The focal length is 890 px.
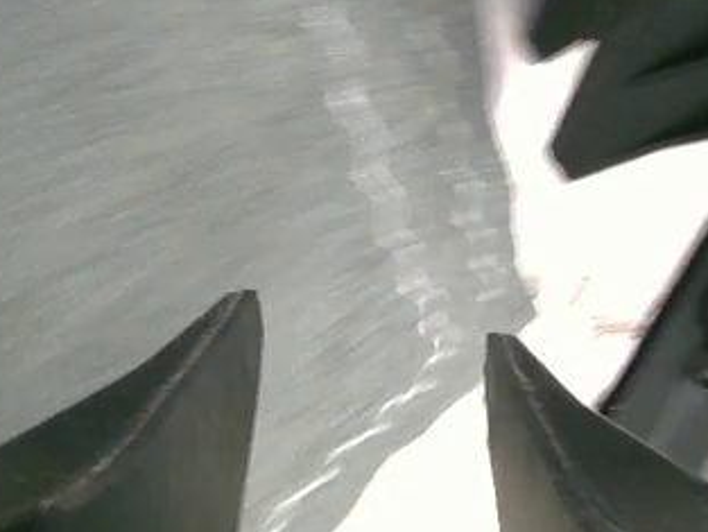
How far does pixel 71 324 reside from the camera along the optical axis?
0.665 feet

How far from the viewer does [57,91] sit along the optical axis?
7.32 inches

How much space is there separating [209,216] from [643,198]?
21.9cm

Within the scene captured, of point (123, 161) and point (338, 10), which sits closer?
point (123, 161)

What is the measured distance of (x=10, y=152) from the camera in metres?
0.183

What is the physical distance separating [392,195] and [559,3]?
3.13 inches

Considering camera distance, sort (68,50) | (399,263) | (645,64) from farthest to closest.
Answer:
(399,263)
(645,64)
(68,50)

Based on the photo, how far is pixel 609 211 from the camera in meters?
0.353

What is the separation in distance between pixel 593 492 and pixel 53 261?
147mm

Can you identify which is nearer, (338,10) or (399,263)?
(338,10)

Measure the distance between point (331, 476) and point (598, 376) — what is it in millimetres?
158

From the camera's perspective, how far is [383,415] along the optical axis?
0.937ft

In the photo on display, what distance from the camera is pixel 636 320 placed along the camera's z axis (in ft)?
1.295

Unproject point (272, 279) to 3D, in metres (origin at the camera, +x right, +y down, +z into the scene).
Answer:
(-0.021, 0.003, 0.239)

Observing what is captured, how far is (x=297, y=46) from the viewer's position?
22.3 centimetres

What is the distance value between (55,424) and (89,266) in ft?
0.344

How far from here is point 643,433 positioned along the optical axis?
1.414 ft

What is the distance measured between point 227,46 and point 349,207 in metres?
0.061

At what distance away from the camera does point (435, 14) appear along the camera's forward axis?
0.254 metres

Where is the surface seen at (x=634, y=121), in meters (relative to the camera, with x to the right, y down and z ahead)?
(0.073, -0.038, 0.225)

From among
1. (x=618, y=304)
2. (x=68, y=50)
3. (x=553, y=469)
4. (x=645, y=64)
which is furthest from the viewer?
(x=618, y=304)

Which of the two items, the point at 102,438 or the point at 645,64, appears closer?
the point at 102,438

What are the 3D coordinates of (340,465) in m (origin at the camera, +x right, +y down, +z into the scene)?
(-0.004, 0.061, 0.277)
